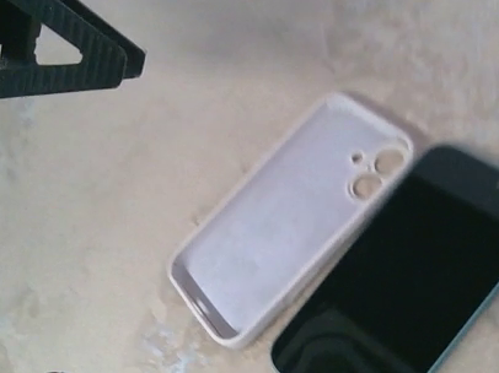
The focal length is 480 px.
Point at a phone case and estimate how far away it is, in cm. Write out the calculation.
Position in the image: (247, 263)
Endpoints: (196, 317), (381, 117)
Size in the image = √((381 - 196)² + (317 - 117)²) = 272 px
Real size ≈ 15.7 cm
Depth = focal length · real size / size in the image = 480 · 15.7 / 272 = 27.7 cm
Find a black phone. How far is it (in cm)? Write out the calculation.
Position in the image: (451, 231)
Endpoints: (353, 244), (464, 332)
Size in the image = √((464 - 353)² + (332 - 244)²) = 142 px
Real size ≈ 7.0 cm
Depth = focal length · real size / size in the image = 480 · 7.0 / 142 = 23.7 cm
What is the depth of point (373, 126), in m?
0.282
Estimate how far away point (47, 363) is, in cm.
31.7
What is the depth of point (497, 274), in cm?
21.5
